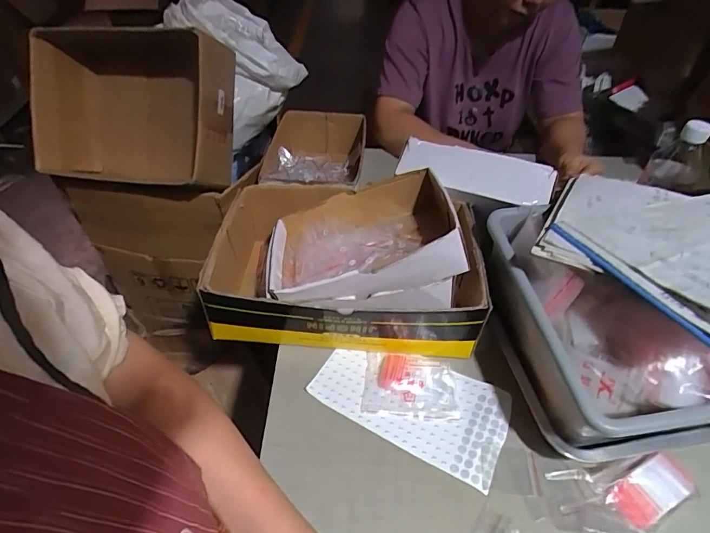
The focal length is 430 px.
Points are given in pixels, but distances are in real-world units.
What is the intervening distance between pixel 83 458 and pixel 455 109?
3.371 feet

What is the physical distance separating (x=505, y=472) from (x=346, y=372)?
8.38 inches

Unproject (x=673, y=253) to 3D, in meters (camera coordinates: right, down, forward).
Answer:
(0.320, -0.013, 0.428)

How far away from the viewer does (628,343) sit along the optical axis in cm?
43.1

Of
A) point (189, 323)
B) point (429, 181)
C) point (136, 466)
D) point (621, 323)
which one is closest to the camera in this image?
point (136, 466)

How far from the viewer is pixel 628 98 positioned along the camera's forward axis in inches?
39.92

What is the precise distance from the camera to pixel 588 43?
1.33 metres

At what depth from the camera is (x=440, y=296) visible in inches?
21.00

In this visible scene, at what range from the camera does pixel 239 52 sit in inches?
32.35

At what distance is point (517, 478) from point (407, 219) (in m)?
0.36

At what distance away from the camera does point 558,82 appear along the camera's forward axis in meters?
0.95

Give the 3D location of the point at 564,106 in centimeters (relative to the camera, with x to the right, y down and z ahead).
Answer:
(46.7, -35.6, 95.1)

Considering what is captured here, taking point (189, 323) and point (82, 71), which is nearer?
point (82, 71)

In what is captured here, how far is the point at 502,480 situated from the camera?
46.0 centimetres

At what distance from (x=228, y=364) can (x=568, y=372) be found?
2.542ft

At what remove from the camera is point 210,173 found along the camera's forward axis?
72.8 centimetres

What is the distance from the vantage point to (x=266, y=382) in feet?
3.25

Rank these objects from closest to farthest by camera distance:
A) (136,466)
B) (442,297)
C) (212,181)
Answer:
1. (136,466)
2. (442,297)
3. (212,181)

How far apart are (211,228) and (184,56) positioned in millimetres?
299

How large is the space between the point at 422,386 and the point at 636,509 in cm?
24.4

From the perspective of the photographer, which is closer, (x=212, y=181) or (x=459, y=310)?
(x=459, y=310)

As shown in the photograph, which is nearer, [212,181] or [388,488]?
[388,488]

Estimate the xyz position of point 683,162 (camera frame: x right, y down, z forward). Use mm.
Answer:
(475, -150, 617)
